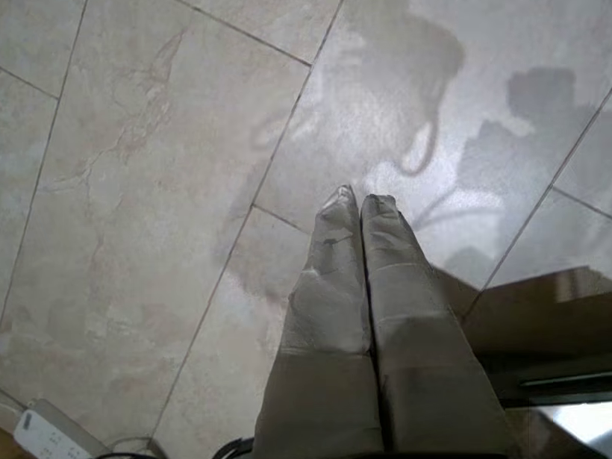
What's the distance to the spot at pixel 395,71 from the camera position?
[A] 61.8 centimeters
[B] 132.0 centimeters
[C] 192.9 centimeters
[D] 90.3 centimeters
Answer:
[A]
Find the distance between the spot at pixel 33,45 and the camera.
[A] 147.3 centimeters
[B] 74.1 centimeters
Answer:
[B]
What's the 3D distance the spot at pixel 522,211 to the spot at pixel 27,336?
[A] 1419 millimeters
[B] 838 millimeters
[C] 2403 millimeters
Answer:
[B]
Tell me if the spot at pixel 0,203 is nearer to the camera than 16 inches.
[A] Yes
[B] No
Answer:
[B]
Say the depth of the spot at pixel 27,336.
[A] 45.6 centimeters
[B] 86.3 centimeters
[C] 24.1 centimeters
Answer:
[B]
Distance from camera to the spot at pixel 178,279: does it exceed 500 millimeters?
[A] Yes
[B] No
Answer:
[A]
